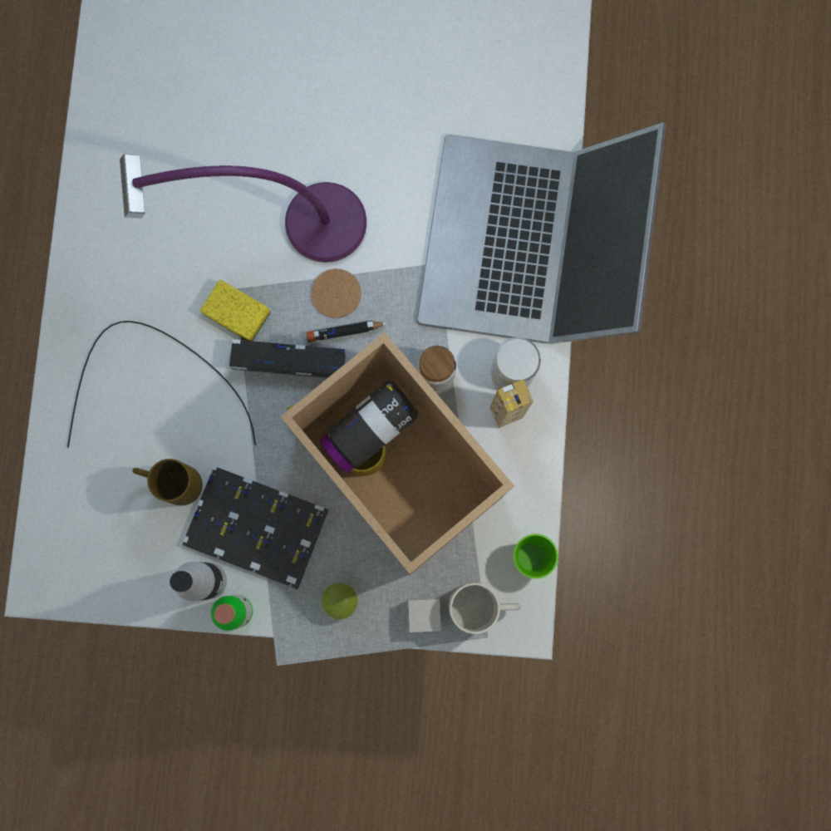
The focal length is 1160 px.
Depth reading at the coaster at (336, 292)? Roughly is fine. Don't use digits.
One hundred ninety-six centimetres
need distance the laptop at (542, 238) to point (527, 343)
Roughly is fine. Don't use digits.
Twenty-three centimetres
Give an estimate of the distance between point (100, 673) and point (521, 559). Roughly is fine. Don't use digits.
One hundred ten centimetres
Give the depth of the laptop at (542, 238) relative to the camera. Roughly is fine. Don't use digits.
One hundred ninety-six centimetres
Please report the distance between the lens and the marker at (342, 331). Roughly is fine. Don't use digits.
One hundred ninety-four centimetres
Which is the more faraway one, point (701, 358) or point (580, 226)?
Point (701, 358)
